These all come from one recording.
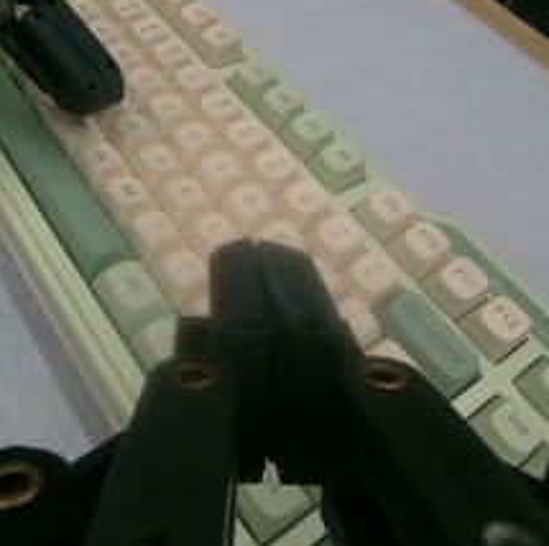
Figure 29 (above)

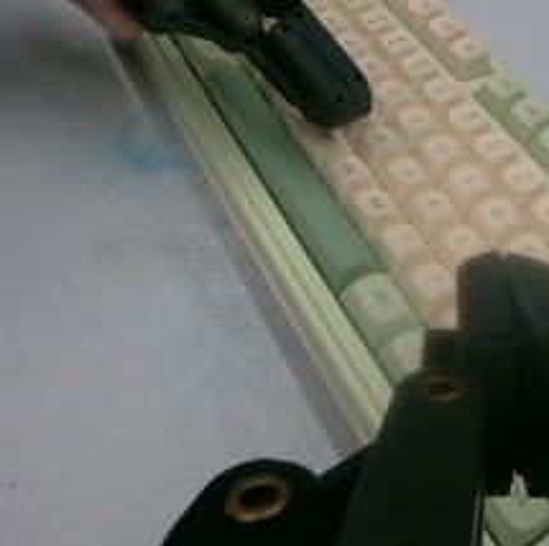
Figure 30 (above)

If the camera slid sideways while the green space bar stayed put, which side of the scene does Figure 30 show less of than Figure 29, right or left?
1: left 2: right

2

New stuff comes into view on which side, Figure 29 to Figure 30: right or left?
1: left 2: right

1

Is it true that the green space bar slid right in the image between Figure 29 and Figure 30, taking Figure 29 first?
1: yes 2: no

1

